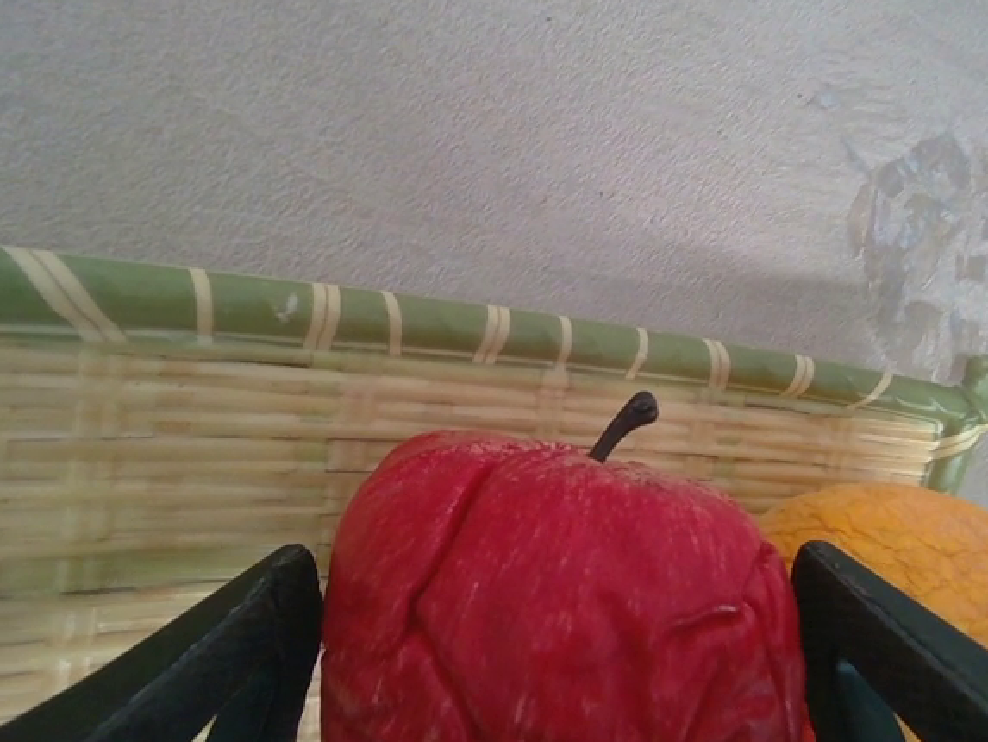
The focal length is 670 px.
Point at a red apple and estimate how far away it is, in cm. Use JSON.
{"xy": [538, 603], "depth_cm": 6.8}
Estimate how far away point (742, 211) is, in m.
0.16
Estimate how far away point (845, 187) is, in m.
0.17
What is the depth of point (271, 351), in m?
0.10
